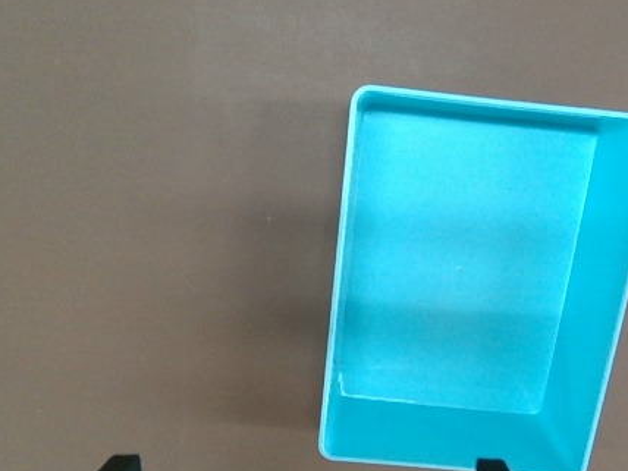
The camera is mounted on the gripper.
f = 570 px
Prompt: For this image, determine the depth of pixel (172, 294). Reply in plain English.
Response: Its depth is about 58.0 cm.

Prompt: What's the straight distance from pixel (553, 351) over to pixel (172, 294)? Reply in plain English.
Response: Roughly 39.2 cm in a straight line.

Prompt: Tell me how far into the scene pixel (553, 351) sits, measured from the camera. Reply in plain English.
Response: The depth is 55.8 cm.

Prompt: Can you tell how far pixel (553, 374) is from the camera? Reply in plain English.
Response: Close to 55.3 cm.

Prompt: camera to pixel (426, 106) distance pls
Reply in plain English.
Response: Close to 50.9 cm.

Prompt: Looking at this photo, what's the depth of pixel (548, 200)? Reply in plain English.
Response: Pixel (548, 200) sits about 53.1 cm away.

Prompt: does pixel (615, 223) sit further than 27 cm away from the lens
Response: yes

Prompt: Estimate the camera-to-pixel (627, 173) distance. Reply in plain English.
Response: Somewhere near 45.7 cm.

